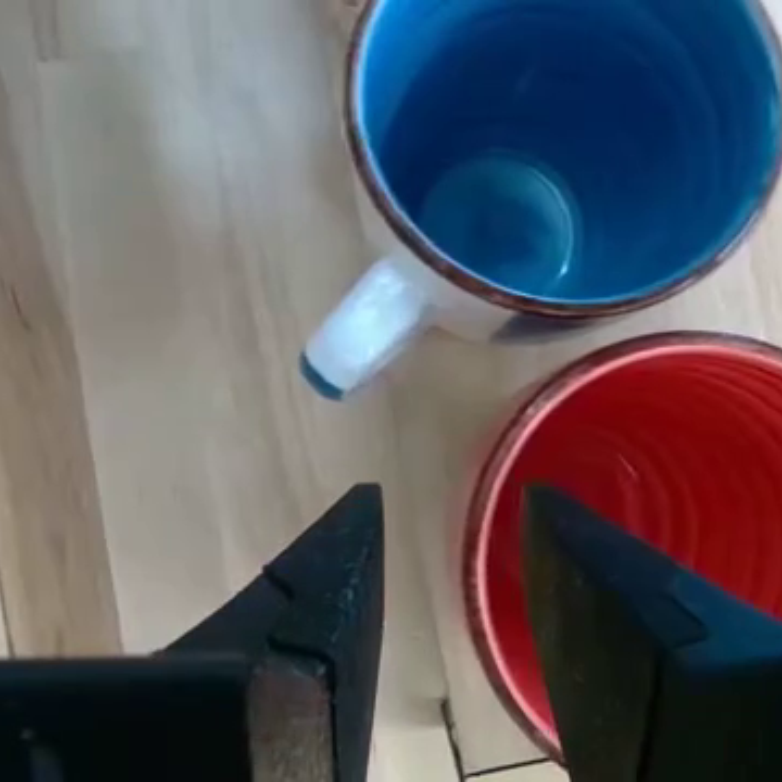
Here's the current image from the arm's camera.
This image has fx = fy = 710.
- Reading the image from its right edge, does the red mug located at column 763, row 476 come later than the white handle?
- no
- To shrink the gap between the white handle and the blue mug located at column 533, row 101, which way in the picture should the white handle be slid, right or left?
- right
- If you traced a finger across the picture starting from its right side, would it hit the blue mug located at column 533, row 101 after the red mug located at column 763, row 476?
- yes
